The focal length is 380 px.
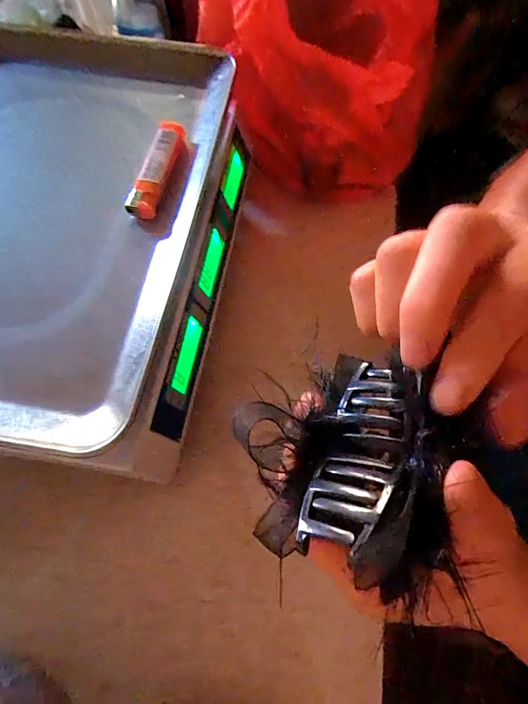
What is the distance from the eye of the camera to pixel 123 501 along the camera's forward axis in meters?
0.289

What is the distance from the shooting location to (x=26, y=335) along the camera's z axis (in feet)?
1.950

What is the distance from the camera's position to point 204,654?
0.841 feet

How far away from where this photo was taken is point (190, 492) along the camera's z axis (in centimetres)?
29.4

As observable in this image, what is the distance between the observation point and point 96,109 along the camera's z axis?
338mm

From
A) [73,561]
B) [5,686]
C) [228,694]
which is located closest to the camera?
[5,686]

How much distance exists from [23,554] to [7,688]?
0.082m

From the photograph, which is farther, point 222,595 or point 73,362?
point 73,362

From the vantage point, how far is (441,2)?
348mm

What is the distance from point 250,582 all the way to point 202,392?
5.66 inches

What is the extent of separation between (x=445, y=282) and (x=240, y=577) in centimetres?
25.2

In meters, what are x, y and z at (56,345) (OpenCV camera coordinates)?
(-0.333, -0.010, 0.616)

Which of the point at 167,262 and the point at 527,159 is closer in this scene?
the point at 167,262

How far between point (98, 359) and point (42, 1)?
162.4cm

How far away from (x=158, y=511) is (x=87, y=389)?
1.452ft

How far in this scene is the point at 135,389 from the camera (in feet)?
0.678

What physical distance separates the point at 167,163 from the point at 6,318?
0.446m

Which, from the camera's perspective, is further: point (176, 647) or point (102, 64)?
point (102, 64)

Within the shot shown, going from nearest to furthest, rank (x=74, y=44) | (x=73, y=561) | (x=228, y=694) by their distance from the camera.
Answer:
(x=228, y=694), (x=73, y=561), (x=74, y=44)

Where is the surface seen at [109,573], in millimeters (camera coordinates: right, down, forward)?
(-110, 157, 273)

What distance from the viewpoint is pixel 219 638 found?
26.1 centimetres

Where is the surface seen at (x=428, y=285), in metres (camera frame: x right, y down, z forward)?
(0.051, -0.021, 0.120)

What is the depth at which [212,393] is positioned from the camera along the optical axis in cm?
32.1
